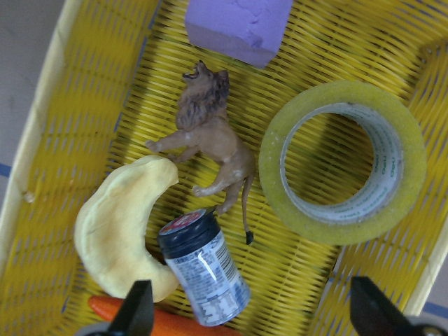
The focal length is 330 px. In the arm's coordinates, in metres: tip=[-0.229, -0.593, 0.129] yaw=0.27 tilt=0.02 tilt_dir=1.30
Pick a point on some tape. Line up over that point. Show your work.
Tape: pixel (380, 204)
Where the gripper would land: (238, 223)
Gap right in the picture ≈ 0.097 m
Gap up in the picture ≈ 0.025 m
Picture right, in the arm's axes = (cos(yaw), sin(yaw)) = (cos(0.27), sin(0.27)) = (0.964, 0.267)
Picture up, in the arm's axes = (-sin(yaw), cos(yaw)) = (-0.267, 0.964)
Move = gap right × picture right + gap up × picture up = 0.097 × (0.964, 0.267) + 0.025 × (-0.267, 0.964) = (0.087, 0.050) m
Target = tip + move = (-0.229, -0.593) + (0.087, 0.050) = (-0.142, -0.543) m
Distance to move = √(0.087² + 0.050²) = 0.100 m
Already lined up (within 0.02 m)? 0.100 ≥ 0.02, so no
